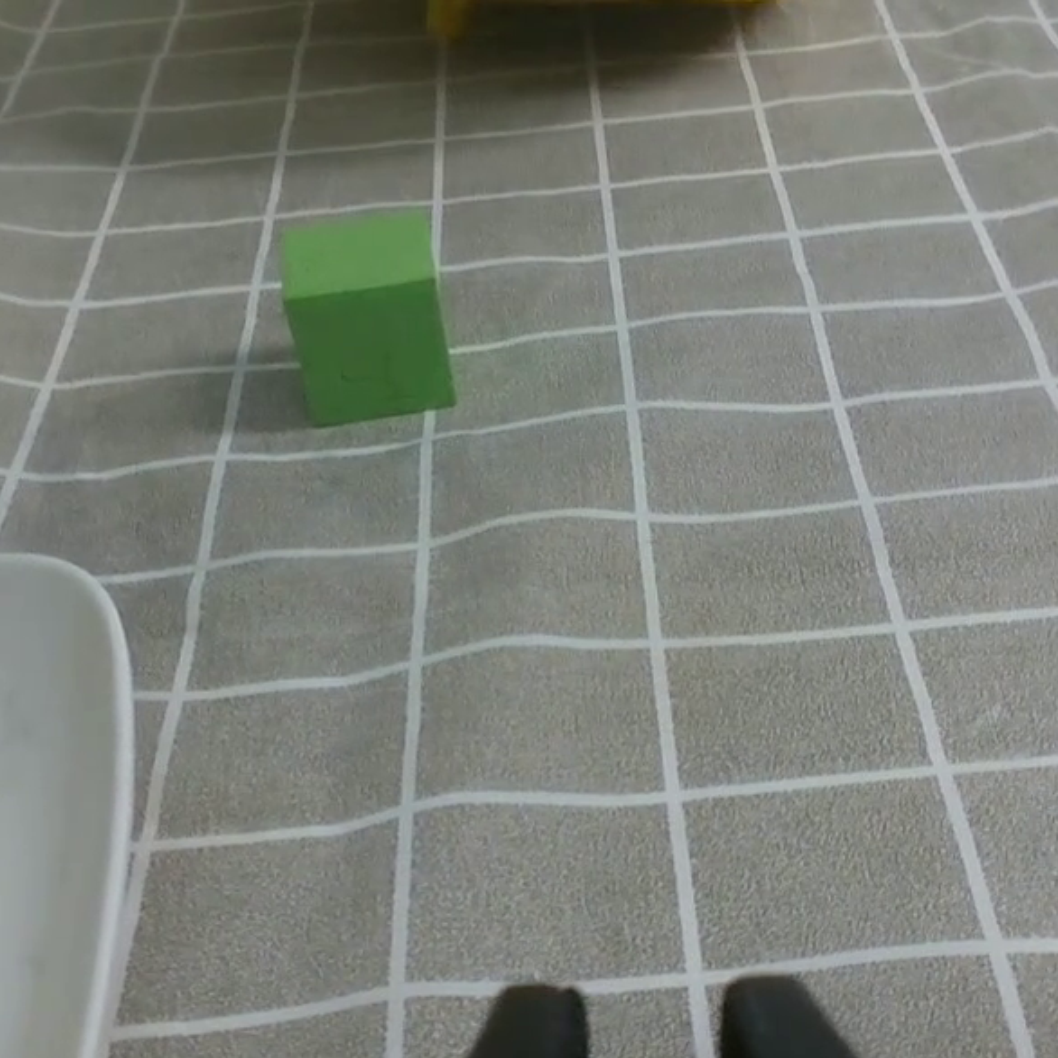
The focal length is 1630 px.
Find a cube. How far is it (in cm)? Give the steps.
Position in the image: (356, 264)
Endpoints: (350, 218), (379, 418)
Apparent size = sqrt((379 - 350)**2 + (418 - 218)**2) = 202 px
True size ~ 4.8 cm
Distance from the camera = focal length * true size / apparent size = 1630 * 4.8 / 202 = 38.7 cm
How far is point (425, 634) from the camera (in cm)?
33.4
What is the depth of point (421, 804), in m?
0.298
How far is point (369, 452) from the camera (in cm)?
38.7
